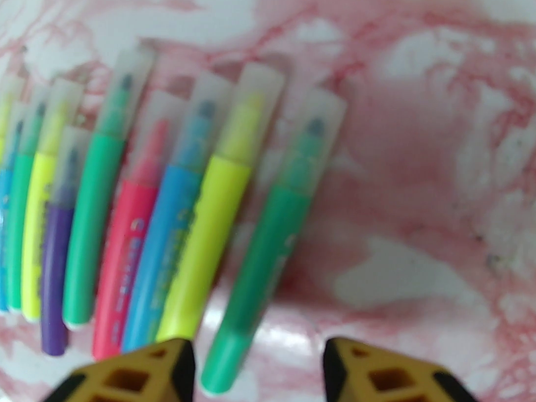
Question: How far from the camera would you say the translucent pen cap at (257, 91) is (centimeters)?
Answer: Approximately 11.8 centimeters.

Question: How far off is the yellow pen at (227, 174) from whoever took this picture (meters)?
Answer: Estimated at 0.112 meters.

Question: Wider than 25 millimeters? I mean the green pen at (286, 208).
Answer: no

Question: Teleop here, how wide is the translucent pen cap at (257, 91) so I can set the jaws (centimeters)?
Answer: My estimate is 1.5 centimeters.

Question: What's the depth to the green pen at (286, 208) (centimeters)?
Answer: It's roughly 11.1 centimeters from the lens.

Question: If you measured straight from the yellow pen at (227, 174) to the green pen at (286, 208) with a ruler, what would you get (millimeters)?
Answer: Just about 23 millimeters.

